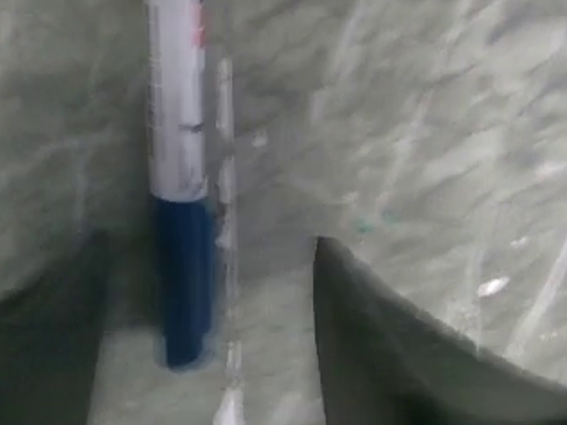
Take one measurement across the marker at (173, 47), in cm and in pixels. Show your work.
True size ≈ 1.1 cm
Endpoints: (152, 48), (205, 47)
Apparent size = √((205 - 152)² + (48 - 47)²) = 53 px
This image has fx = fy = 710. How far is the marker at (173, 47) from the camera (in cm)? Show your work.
Distance from the camera = focal length · true size / apparent size = 710 · 1.1 / 53 = 14.7 cm
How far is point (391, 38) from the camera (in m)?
0.17
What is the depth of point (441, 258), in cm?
19.8
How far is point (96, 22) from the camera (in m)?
0.14
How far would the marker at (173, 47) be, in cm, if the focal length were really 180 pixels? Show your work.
Distance from the camera = focal length · true size / apparent size = 180 · 1.1 / 53 = 3.7 cm
